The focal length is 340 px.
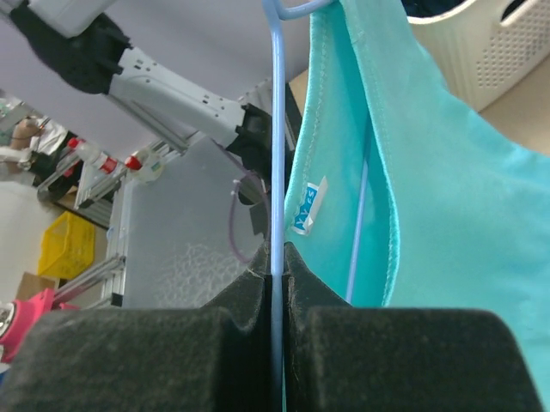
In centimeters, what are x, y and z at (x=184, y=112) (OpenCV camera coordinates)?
(-15.0, -15.2, 52.3)

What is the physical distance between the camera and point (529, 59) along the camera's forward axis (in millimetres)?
456

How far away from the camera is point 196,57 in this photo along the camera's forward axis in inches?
30.04

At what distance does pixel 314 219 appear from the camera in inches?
6.51

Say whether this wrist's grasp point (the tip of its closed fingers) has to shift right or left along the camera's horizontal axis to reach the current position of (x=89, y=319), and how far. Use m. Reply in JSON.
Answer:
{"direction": "left", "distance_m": 0.018}

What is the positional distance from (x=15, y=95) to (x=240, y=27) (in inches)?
26.22

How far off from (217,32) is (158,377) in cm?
81.6

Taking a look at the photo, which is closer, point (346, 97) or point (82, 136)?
point (346, 97)

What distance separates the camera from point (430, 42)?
39.7 cm

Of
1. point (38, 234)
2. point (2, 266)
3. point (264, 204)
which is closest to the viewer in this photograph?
point (264, 204)

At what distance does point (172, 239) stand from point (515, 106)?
694 millimetres

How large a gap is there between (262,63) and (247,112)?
301 mm

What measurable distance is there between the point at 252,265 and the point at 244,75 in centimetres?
79.5

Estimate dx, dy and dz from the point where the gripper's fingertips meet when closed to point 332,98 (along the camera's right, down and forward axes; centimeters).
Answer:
(2.8, -7.5, 2.8)

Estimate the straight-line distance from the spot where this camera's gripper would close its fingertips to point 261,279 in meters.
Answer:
0.053

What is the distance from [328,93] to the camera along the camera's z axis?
0.176 meters

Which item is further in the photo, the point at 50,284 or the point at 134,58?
the point at 50,284

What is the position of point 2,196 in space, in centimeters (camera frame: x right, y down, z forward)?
(-236.6, -12.2, 282.7)

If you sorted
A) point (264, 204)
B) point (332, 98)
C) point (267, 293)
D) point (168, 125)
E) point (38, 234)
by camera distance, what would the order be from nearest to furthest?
point (267, 293), point (332, 98), point (264, 204), point (168, 125), point (38, 234)

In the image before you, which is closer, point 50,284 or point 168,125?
point 168,125

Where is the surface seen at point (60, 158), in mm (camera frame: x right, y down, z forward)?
(-1065, -253, 1613)

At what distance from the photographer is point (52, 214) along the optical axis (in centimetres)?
313.2

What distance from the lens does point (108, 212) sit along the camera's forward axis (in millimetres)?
1377

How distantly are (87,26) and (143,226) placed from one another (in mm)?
552

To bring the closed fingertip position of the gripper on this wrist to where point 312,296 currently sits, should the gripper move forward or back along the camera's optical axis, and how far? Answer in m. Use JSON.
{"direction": "back", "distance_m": 0.065}

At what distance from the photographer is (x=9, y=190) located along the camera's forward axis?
2.905 meters

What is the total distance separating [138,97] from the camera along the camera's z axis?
0.496m
